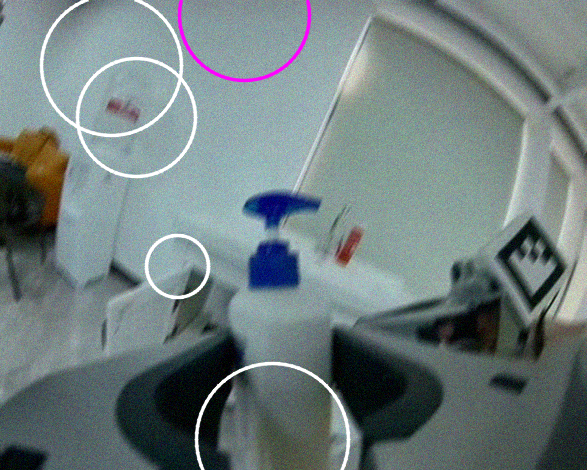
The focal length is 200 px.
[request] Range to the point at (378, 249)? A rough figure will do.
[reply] About 120 centimeters.
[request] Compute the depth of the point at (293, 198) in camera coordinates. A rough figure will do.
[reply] About 12 centimeters.
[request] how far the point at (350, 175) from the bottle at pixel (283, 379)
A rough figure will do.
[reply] About 121 centimeters.
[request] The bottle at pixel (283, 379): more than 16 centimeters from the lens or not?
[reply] No.
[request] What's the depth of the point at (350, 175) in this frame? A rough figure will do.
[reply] About 116 centimeters.
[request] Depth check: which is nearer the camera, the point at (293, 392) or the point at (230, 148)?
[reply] The point at (293, 392).
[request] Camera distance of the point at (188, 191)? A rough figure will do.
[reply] About 103 centimeters.
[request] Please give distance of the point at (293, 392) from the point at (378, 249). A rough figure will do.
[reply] About 124 centimeters.
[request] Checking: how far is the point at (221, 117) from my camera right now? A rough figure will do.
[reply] About 99 centimeters.
